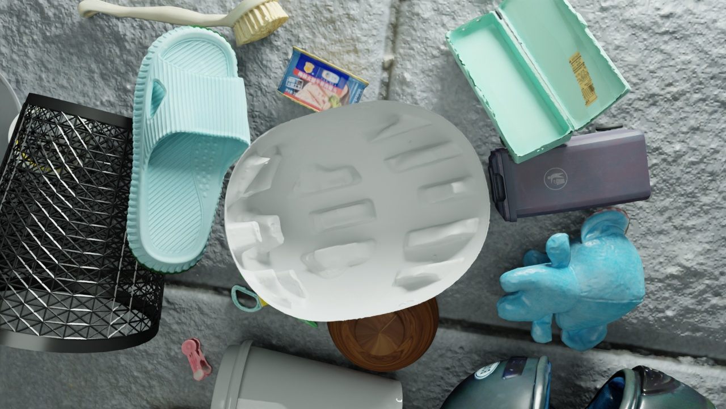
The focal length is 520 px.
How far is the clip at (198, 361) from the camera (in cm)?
70.2
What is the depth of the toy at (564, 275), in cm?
60.8
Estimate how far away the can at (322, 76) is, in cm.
63.1
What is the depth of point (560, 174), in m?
0.56
